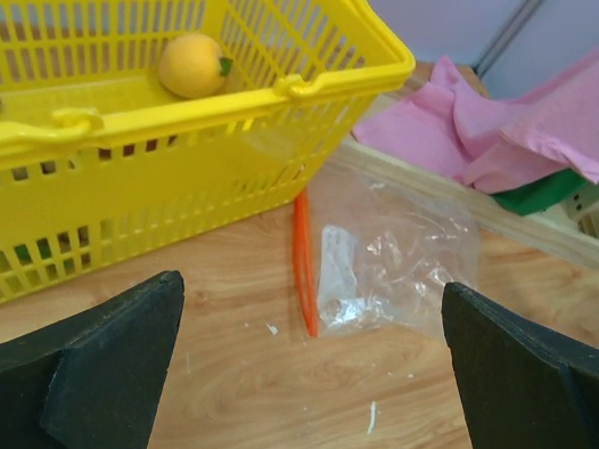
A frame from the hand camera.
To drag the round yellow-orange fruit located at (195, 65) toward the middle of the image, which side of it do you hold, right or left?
Right.
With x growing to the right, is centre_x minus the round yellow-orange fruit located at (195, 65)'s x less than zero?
No.
